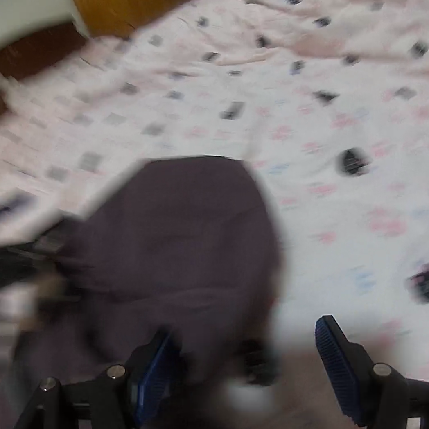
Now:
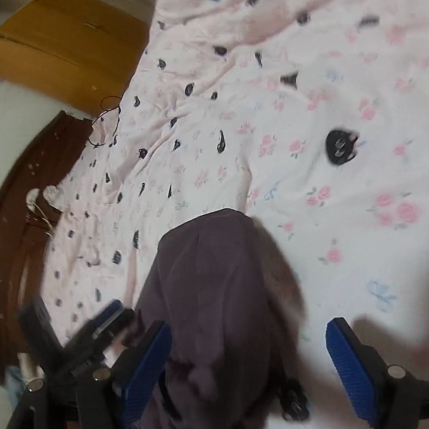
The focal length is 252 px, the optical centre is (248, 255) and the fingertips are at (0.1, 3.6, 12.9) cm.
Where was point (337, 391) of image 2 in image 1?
[308, 357]
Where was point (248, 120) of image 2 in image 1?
[267, 107]
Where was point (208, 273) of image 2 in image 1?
[198, 208]
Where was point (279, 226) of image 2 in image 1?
[277, 198]
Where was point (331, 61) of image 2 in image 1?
[365, 103]
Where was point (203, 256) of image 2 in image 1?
[195, 192]
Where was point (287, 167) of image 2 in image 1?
[297, 157]
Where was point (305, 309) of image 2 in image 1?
[289, 274]
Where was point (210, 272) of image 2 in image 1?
[200, 208]
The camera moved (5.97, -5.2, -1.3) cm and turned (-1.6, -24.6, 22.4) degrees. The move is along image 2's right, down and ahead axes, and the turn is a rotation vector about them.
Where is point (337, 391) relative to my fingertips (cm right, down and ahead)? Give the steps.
Match in image 1: (308, 357)
Lens distortion: significant, but it mostly cancels in the depth
With the camera's turn undone = (308, 357) rotated by (1.6, 24.6, -22.4) degrees = (488, 312)
Disparity in x = 488 − 337 = 151 px
Pixels from centre = 488 − 248 = 240 px
Depth = (focal length × move right − pixels from centre × move ahead) / disparity = (252 × 5.97 − 240 × (-1.3)) / 151 = (1504.44 − (-312)) / 151 = 1816.44 / 151 = 12.0 cm
Right of the camera ≈ 5.0 cm
Down from the camera ≈ 7.7 cm
From the fingertips = (right, down, depth) − fingertips = (5.0, 7.7, 12.0) − (0.1, 3.6, 12.9) = (4.9, 4.1, -0.9) cm
Between the fingers? no
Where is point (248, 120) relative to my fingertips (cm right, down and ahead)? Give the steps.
Match in image 1: (267, 107)
Lens distortion: too large to triangulate
Estimated depth ≈ 25.9 cm
Right of the camera ≈ 0.0 cm
Down from the camera ≈ -15.4 cm
From the fingertips = (right, down, depth) − fingertips = (0.0, -15.4, 25.9) − (0.1, 3.6, 12.9) = (-0.1, -19.0, 13.0) cm
Between the fingers? no
